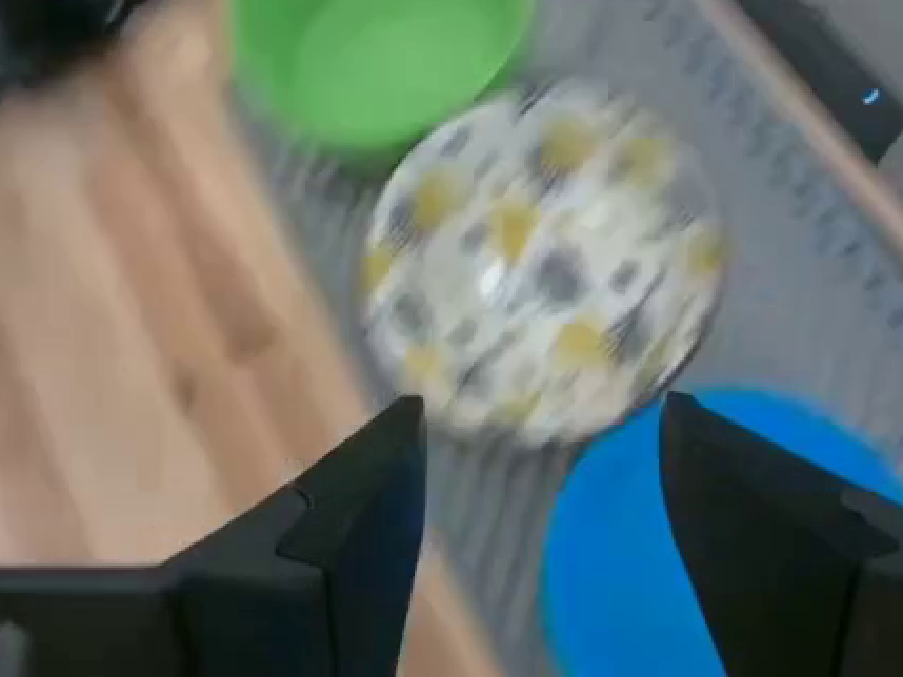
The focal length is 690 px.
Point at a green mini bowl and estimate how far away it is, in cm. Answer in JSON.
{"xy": [382, 5], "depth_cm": 30.9}
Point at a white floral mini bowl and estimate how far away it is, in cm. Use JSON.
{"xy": [542, 263], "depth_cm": 26.4}
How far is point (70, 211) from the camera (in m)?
0.48
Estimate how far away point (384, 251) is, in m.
0.24
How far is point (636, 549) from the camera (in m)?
0.26
